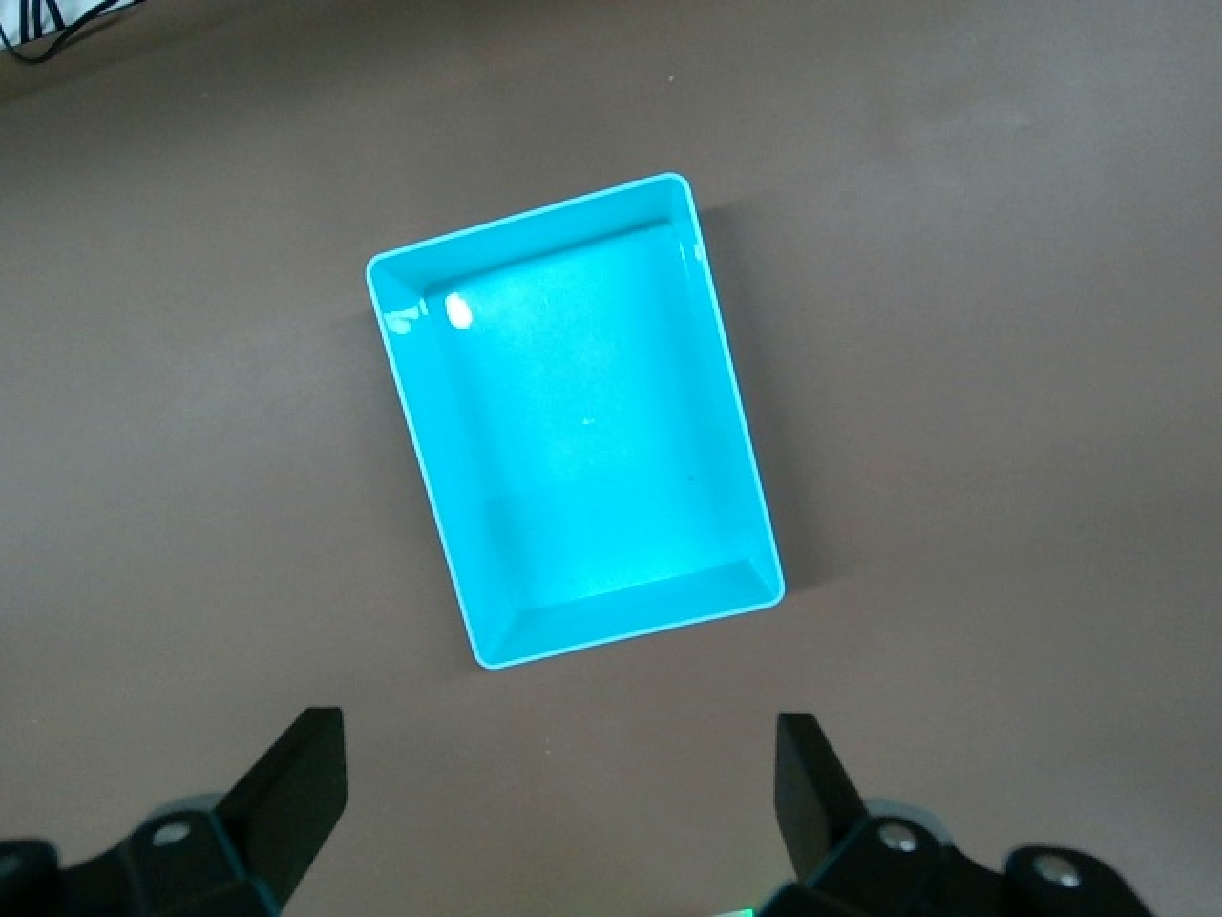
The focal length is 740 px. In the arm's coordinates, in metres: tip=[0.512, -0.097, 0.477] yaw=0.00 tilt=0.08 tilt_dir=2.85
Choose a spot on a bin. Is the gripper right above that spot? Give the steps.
Bin: at (438, 486)
Going straight down, the gripper lands at: (638, 479)
Offset right in the image ≈ -0.150 m
Offset up in the image ≈ 0.005 m
Image right, in the arm's axes = (cos(yaw), sin(yaw)) = (cos(0.00), sin(0.00)) = (1.000, 0.000)
Image up, in the arm's axes = (-sin(yaw), cos(yaw)) = (0.000, 1.000)
Move = offset right × image right + offset up × image up = -0.150 × (1.000, 0.000) + 0.005 × (0.000, 1.000) = (-0.150, 0.005) m
New position = tip + move = (0.512, -0.097) + (-0.150, 0.005) = (0.362, -0.092) m
Distance to move = √((-0.150)² + 0.005²) = 0.150 m
Lined up (within 0.02 m)? 0.150 ≥ 0.02, so no
